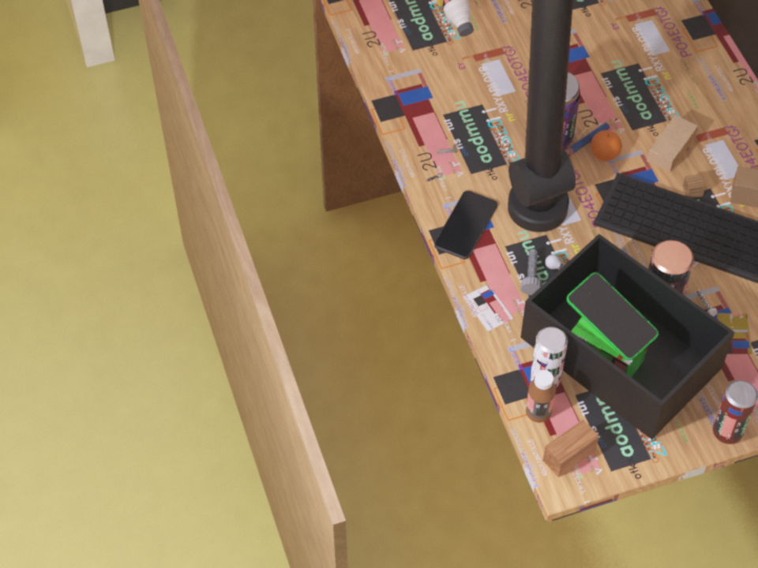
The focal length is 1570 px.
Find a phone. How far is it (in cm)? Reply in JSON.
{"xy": [466, 225], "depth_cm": 294.9}
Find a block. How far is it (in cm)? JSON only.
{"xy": [570, 448], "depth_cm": 263.4}
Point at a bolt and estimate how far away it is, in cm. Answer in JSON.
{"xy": [531, 278], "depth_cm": 284.5}
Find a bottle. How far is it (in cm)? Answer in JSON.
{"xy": [459, 15], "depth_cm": 298.3}
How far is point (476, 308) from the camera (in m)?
2.85
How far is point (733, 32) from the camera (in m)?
3.21
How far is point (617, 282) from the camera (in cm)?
284.6
